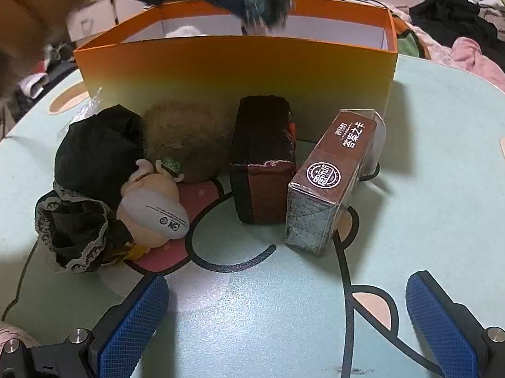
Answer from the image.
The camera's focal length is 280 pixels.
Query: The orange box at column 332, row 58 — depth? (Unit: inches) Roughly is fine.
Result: Around 5 in.
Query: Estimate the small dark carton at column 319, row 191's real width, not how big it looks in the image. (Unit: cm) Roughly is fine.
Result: Around 2 cm.
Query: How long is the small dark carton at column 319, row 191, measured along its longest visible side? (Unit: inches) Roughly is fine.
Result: Around 3 in.
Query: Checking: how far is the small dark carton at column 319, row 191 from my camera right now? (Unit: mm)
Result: Around 99 mm.
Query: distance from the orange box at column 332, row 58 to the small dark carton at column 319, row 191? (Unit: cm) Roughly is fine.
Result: Around 8 cm.
